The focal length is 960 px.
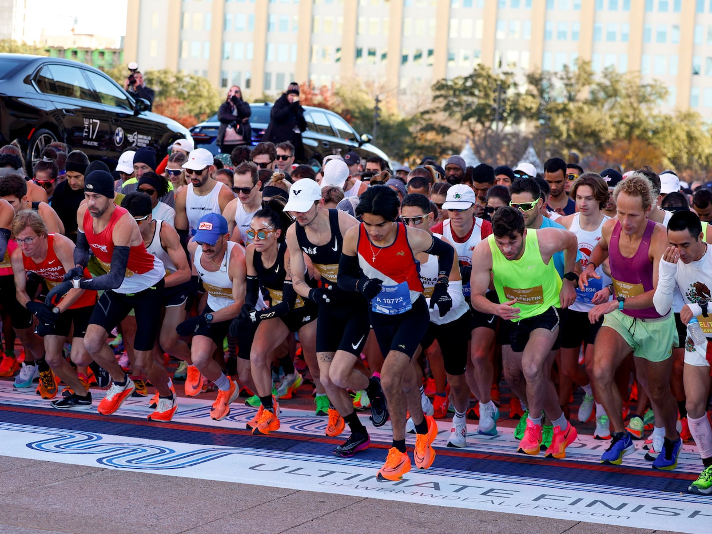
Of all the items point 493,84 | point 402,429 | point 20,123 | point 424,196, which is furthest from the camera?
point 493,84

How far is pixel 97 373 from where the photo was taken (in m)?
9.52

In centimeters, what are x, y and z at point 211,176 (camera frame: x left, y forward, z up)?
(159, 1053, 99)

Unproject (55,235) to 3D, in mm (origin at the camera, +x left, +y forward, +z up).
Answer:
(2641, 8412, 274)

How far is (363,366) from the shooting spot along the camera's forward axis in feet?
24.8

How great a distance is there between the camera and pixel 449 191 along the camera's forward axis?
7.77 m

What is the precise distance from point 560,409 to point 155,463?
3008 millimetres

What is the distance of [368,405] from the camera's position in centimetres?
868

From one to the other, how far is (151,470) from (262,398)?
4.98 ft

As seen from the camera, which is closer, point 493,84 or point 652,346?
point 652,346

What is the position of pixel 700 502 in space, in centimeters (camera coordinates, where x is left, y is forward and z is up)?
(-215, 596, -147)

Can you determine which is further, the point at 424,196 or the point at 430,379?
the point at 430,379

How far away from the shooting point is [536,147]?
53198mm

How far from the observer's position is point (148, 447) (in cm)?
697

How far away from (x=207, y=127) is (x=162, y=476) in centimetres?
1174

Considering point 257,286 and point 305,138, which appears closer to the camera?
point 257,286

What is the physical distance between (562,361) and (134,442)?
3.56 m

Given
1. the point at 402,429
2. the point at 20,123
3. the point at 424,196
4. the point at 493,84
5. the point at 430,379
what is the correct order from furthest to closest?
the point at 493,84 > the point at 20,123 > the point at 430,379 > the point at 424,196 > the point at 402,429

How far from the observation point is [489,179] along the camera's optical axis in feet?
32.4

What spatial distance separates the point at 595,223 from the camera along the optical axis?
312 inches

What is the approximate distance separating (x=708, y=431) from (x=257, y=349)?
340cm

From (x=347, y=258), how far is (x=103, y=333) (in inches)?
98.6

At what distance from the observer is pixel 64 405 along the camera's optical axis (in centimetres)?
833
